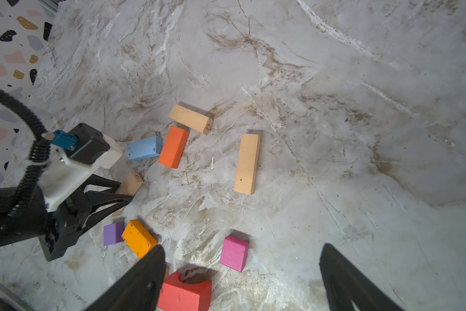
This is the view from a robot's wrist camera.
If the pink block at [235, 247] were shoved straight away from the purple cube at [115, 229], which way would it slide in the camera's view, right or left?
[a] left
[b] right
b
Which direction in the camera image, right or left, would you advise sending the gripper so it ends up nearer the red block at [182, 297]?
[a] right
[b] left
b
The arm must reach the pink block at [235, 247], starting from the purple cube at [115, 229]; which direction across the image is that, right or left?
[a] right
[b] left
a
Seen from the camera, to align the gripper with the red block at [182, 297], should I move the gripper left or right?
[a] left
[b] right
a
Which side of the gripper, from the camera's view, would a correct description put the orange block at [175, 143] on, right or left?
[a] right
[b] left
b
